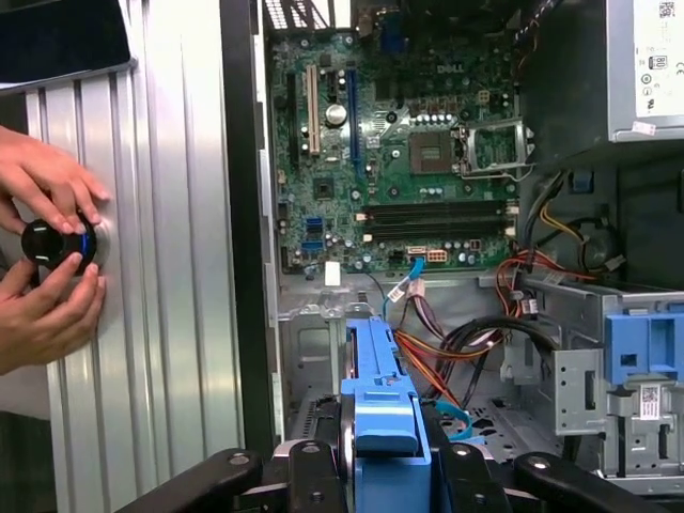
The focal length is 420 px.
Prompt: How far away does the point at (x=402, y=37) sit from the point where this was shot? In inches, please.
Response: That's 15.9 inches.

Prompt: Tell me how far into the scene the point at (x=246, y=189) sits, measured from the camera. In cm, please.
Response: About 27.7 centimeters from the camera.

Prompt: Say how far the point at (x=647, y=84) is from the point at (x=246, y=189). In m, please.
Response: Estimated: 0.278 meters.

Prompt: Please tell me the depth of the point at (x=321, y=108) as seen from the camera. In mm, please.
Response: It's 423 millimeters away.

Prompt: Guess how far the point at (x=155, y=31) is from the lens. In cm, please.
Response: 44.3 centimeters or so.

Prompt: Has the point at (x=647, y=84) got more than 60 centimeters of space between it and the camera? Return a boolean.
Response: False

